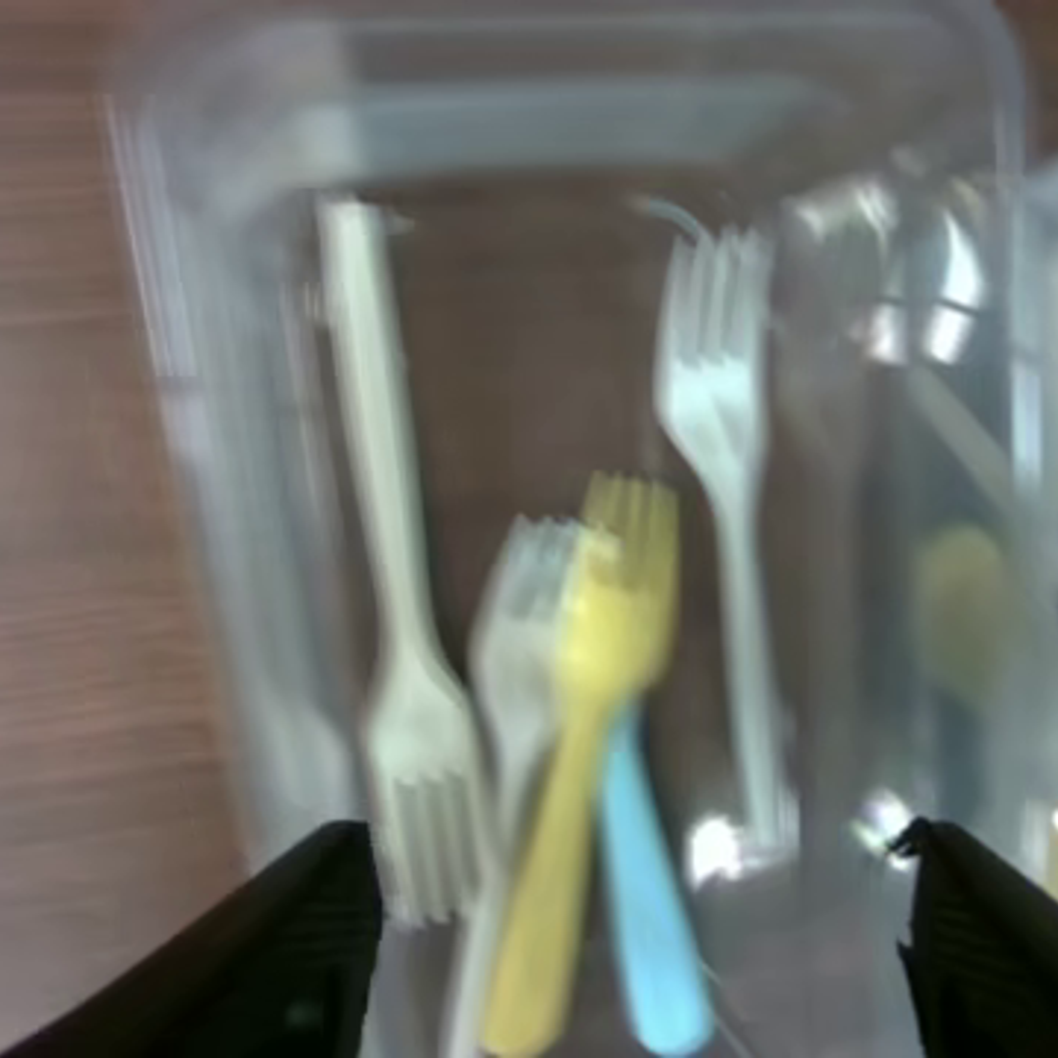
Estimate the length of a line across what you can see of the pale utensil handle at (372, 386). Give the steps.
Physical size ≈ 10.5 cm
Edges: (344, 201), (412, 642)
Apparent size = √((412 − 344)² + (642 − 201)²) = 446 px
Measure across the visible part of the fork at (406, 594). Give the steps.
Physical size ≈ 18.0 cm
Edges: (366, 205), (441, 918)
Apparent size = √((441 − 366)² + (918 − 205)²) = 717 px
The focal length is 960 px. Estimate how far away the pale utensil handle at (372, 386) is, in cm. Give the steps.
Distance = focal length × physical size / apparent size = 960 × 10.5 / 446 = 22.6 cm
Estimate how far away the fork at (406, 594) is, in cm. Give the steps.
Distance = focal length × physical size / apparent size = 960 × 18.0 / 717 = 24.1 cm
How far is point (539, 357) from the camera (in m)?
0.23
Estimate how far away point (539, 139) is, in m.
0.23
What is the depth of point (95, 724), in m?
0.22
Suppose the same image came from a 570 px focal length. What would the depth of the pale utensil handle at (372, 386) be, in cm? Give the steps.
Distance = focal length × physical size / apparent size = 570 × 10.5 / 446 = 13.4 cm
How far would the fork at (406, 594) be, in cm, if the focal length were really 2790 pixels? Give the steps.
Distance = focal length × physical size / apparent size = 2790 × 18.0 / 717 = 70.0 cm
